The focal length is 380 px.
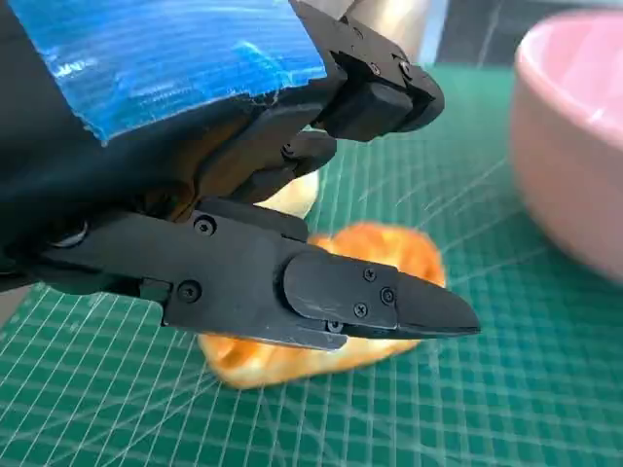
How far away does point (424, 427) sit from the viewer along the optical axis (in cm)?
15.6

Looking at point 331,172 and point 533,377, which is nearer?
point 533,377

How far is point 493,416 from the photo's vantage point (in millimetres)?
159

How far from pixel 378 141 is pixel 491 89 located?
0.140 m

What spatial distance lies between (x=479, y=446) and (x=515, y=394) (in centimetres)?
2.9

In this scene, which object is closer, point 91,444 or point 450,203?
point 91,444

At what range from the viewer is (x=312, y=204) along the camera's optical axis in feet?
0.804

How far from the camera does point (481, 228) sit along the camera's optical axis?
0.232 m

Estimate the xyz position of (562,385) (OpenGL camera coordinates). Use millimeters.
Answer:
(111, -66, -167)

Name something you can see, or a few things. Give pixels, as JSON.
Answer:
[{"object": "bread", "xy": [292, 354]}]

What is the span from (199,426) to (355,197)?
158 millimetres

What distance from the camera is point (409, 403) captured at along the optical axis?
0.535ft

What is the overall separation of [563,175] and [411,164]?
11.5 cm

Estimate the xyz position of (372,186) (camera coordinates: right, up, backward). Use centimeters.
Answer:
(4.2, 3.3, -25.7)

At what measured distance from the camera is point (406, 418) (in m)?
0.159

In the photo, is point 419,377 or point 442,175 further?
point 442,175

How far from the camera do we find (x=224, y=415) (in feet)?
0.523

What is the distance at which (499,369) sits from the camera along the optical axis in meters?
0.173
